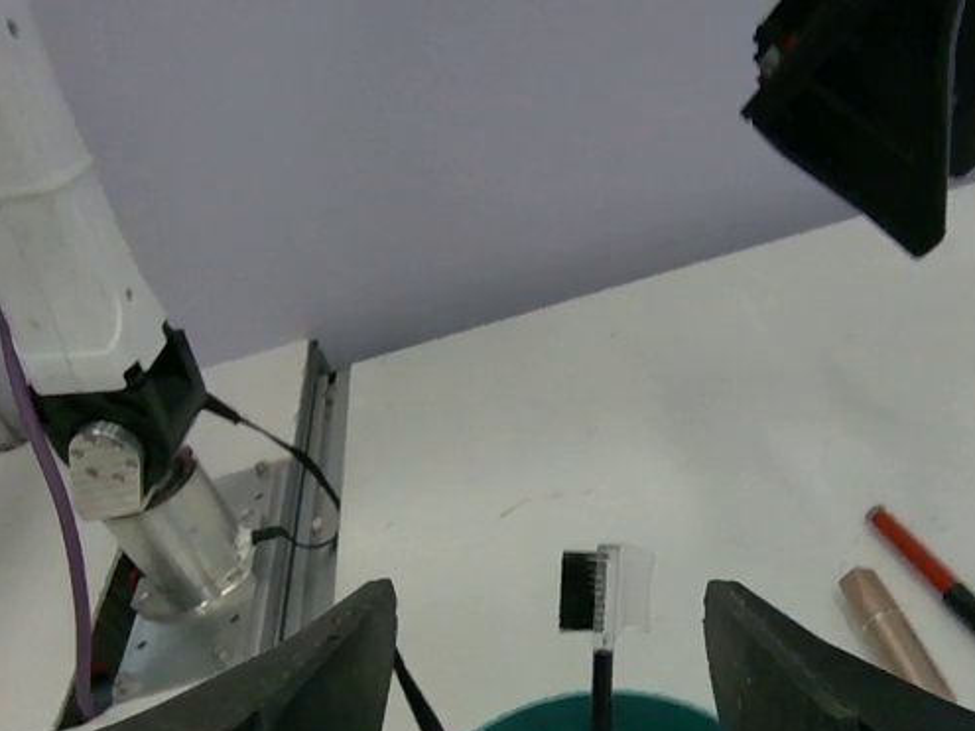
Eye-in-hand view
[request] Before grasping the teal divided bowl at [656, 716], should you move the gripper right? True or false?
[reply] true
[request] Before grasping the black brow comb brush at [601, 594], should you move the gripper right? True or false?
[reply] true
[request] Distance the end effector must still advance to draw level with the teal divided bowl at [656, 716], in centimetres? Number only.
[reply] 4.0
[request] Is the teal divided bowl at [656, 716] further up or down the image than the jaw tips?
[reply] down
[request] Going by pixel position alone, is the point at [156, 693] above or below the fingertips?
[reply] below
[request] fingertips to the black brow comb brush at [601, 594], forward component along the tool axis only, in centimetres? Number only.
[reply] 3.4
